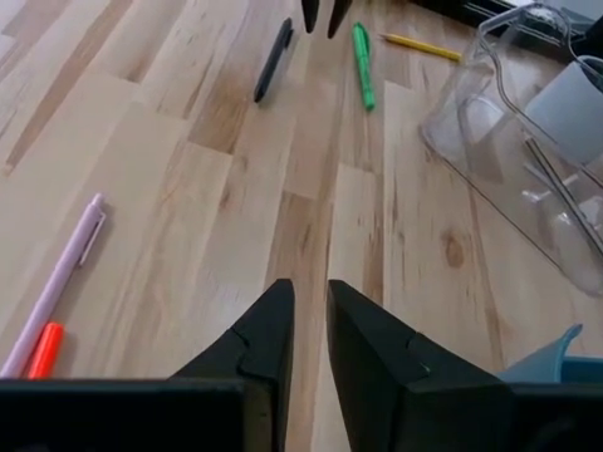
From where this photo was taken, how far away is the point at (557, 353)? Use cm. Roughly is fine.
17 cm.
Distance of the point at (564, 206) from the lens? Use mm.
437 mm.
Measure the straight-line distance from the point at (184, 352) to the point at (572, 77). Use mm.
487 mm.
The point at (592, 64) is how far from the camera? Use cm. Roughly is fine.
46 cm.
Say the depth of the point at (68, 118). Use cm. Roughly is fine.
29 cm.
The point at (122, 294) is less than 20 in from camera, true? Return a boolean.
True
